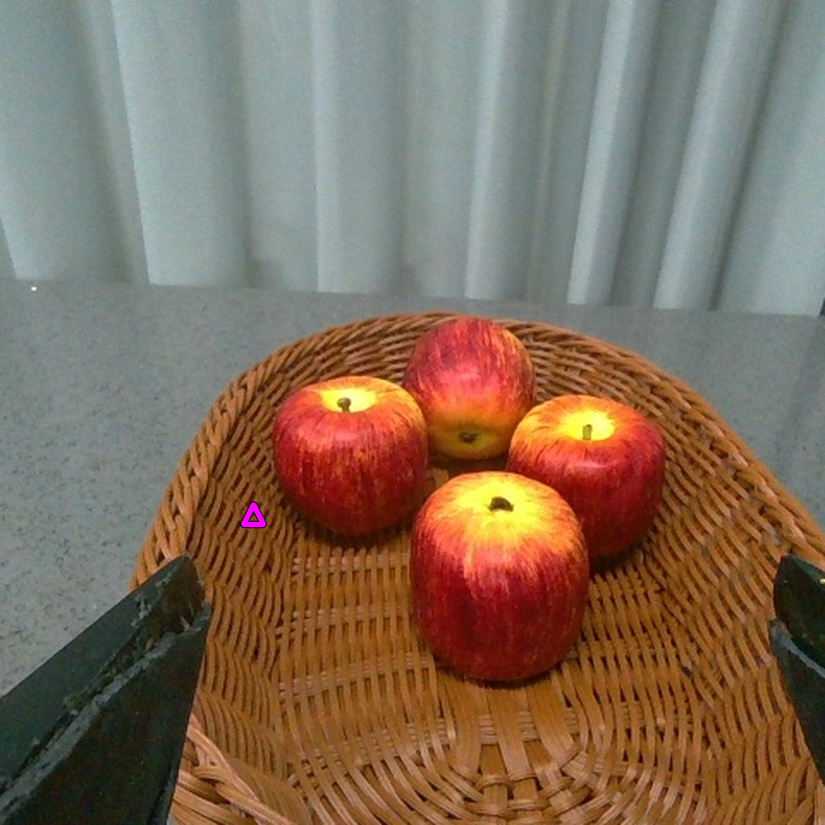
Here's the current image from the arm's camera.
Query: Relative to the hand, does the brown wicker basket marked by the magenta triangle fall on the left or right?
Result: left
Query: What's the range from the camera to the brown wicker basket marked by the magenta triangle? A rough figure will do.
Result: ~303 mm
